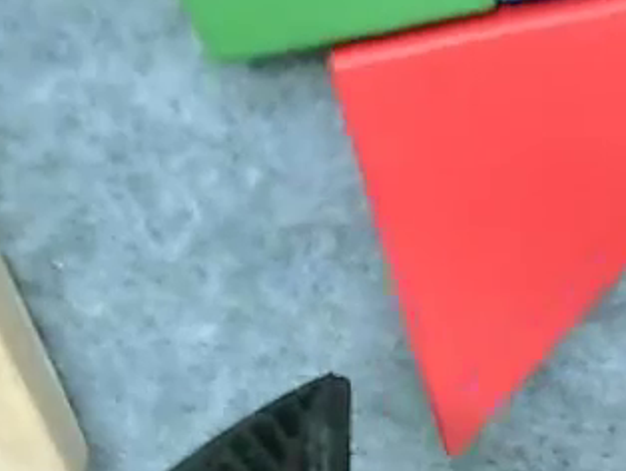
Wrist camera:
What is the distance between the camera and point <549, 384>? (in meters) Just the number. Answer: 0.144
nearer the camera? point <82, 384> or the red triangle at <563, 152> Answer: red triangle at <563, 152>
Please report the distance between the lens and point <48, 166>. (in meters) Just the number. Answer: 0.130
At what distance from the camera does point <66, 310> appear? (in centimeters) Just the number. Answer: 14.4
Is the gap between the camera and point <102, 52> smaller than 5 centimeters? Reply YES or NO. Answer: NO
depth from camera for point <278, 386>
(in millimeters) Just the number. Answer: 149
